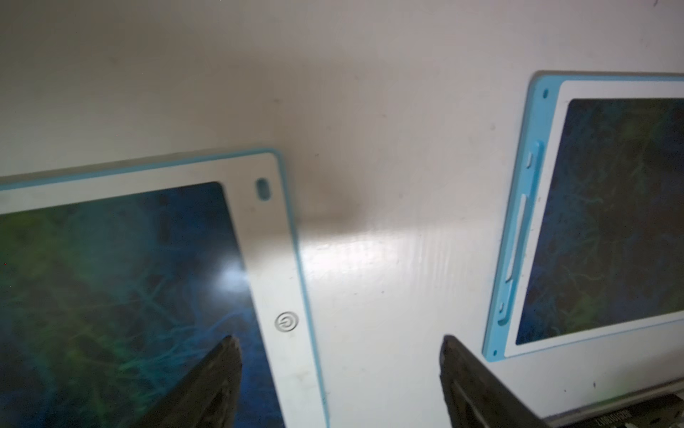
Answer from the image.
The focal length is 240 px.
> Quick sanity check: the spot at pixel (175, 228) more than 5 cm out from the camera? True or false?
true
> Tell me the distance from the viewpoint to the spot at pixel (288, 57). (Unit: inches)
Roughly 4.4 in.
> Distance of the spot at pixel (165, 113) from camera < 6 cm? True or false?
false
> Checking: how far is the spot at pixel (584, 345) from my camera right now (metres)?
The depth is 0.208 m.
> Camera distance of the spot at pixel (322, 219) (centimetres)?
Somewhere near 13.6 cm.
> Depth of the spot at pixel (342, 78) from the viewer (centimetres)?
11.8 cm or so.
